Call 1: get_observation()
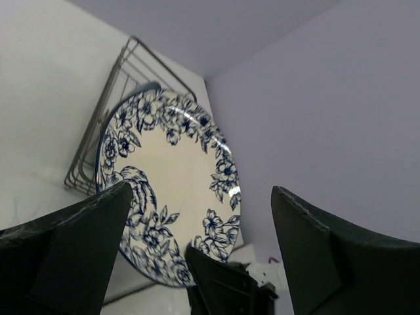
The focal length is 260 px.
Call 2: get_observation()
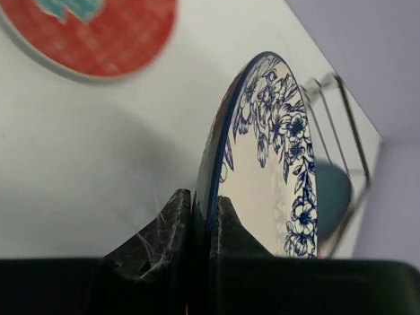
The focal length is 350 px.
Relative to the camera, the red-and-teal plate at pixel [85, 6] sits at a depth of 0.378 meters.
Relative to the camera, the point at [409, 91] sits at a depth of 0.729 meters.
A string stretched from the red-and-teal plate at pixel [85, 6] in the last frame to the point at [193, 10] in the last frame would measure 0.164 meters.
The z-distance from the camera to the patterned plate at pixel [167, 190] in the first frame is 0.289 meters.
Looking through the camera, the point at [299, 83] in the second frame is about 0.677 meters away.
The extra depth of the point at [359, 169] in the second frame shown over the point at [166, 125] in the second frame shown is 0.412 meters.
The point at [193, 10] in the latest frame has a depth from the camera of 0.491 meters.
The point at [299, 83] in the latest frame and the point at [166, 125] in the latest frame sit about 0.325 meters from each other.
